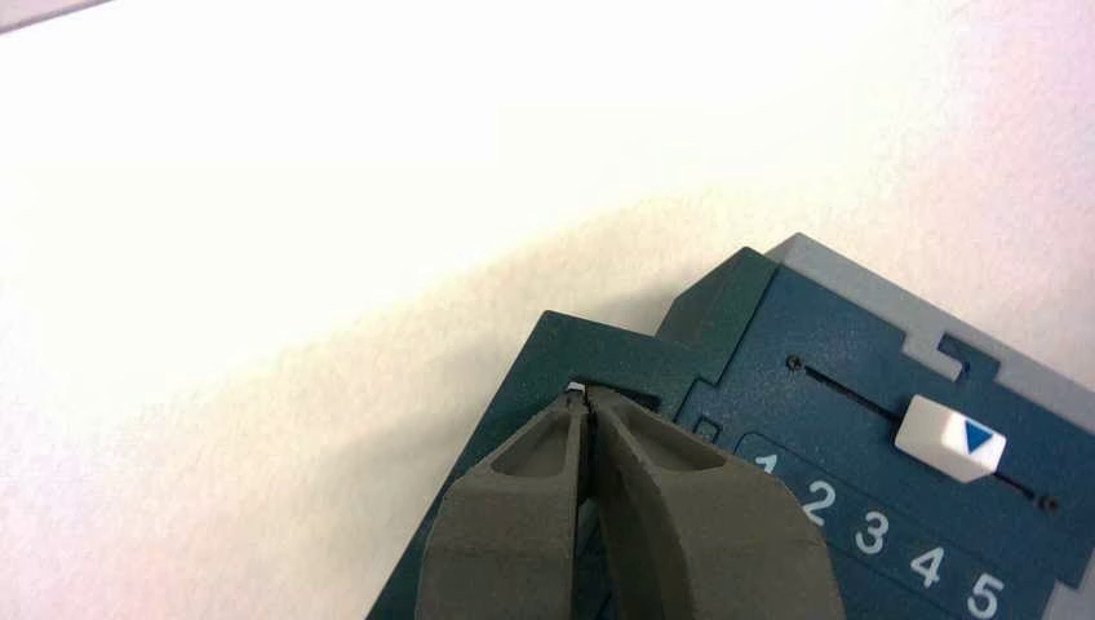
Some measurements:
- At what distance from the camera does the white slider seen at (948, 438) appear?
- around 5.0 inches
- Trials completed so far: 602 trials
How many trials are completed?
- So far, 602 trials have been completed.
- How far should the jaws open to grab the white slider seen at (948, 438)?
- around 0.5 inches
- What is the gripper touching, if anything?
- Its fingertips are at a small white piece on the dark panel.
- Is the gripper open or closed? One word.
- Closed
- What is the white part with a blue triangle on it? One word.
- Slider
